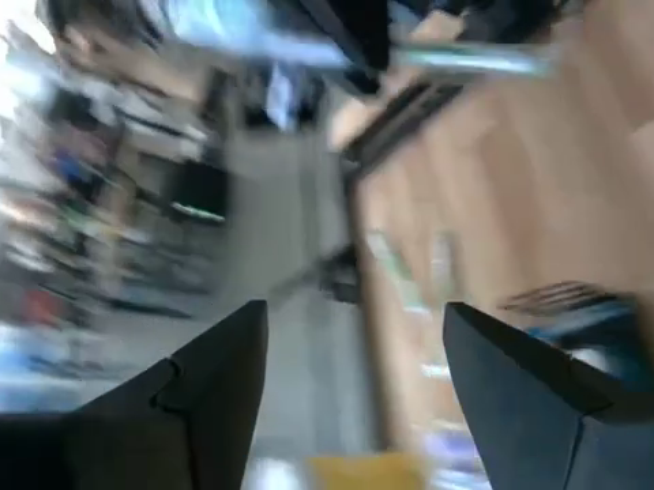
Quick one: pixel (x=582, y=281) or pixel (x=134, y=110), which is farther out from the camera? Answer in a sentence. Pixel (x=134, y=110), it's more distant.
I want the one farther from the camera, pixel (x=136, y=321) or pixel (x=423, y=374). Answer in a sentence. Pixel (x=136, y=321) is farther.
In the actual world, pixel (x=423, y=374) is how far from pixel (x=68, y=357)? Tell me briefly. Just about 11.1 feet.
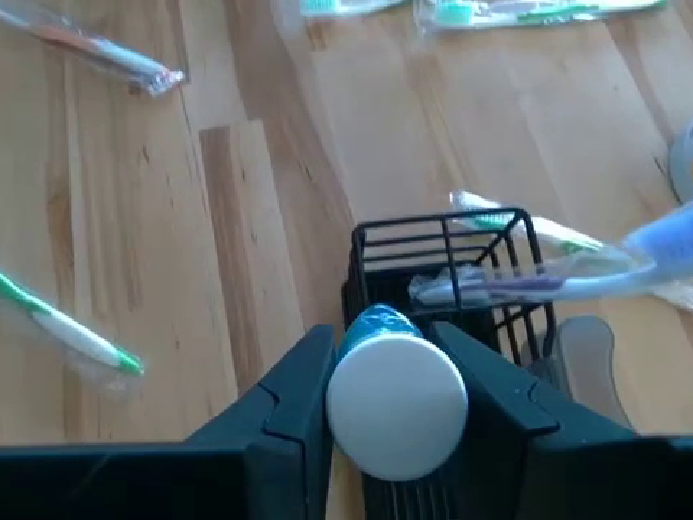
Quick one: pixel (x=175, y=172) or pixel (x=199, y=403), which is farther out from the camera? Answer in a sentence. Pixel (x=175, y=172), it's more distant.
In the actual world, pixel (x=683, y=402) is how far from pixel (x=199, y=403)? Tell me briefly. Just about 0.9 feet.
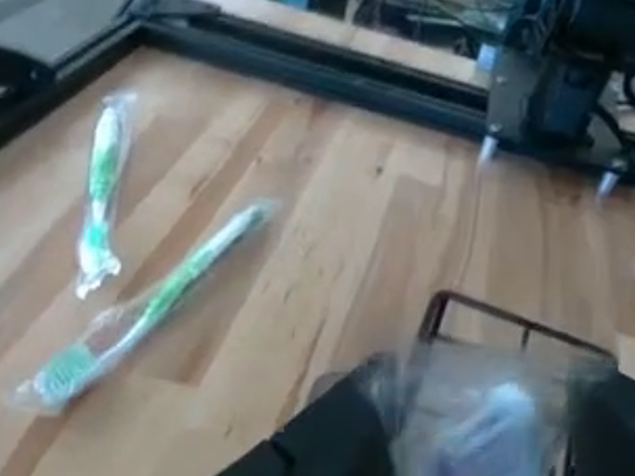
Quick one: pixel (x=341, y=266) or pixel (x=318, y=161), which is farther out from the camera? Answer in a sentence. Pixel (x=318, y=161), it's more distant.
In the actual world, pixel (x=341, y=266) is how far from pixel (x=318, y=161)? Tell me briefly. Just about 0.4 feet.
